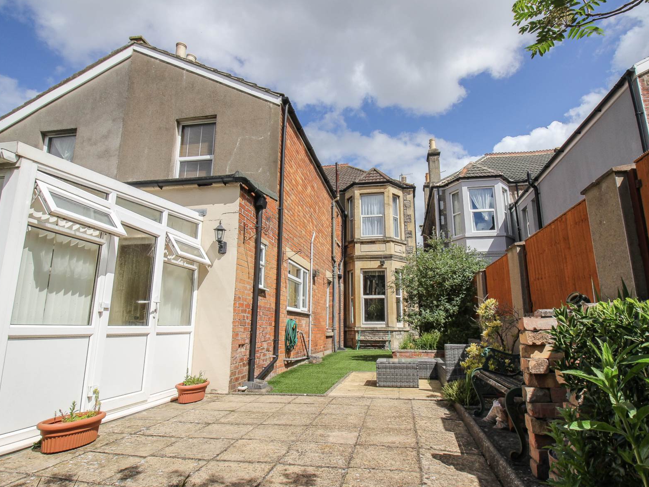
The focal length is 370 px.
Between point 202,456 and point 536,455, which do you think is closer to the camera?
point 536,455

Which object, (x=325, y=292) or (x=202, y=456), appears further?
(x=325, y=292)

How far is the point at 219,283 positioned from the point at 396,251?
39.7ft

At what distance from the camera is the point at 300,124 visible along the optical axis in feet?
32.6

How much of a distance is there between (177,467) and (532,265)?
18.1 feet

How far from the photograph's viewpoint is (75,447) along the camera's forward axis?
147 inches

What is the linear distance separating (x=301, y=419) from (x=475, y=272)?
733cm

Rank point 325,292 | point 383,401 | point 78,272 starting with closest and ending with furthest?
1. point 78,272
2. point 383,401
3. point 325,292

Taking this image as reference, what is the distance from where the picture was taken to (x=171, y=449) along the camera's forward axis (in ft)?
12.0

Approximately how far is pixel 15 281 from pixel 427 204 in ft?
74.3

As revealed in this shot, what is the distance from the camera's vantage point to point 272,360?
776 centimetres

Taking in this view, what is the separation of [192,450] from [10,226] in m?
2.83

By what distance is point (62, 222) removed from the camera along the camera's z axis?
4.35 meters

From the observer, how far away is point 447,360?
22.9 feet

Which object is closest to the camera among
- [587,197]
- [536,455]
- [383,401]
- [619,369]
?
[619,369]

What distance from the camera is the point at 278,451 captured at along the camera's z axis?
351 centimetres

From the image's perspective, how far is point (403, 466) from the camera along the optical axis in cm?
307

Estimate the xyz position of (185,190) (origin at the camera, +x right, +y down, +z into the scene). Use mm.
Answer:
(-2556, -984, 7046)

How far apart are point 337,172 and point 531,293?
16.3 meters

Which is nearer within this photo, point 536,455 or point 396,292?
point 536,455

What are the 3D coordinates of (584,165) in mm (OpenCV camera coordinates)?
(6435, -1916, 8845)

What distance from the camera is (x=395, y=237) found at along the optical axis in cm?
1756

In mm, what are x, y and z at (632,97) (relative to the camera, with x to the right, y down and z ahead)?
(5880, -2778, 6794)
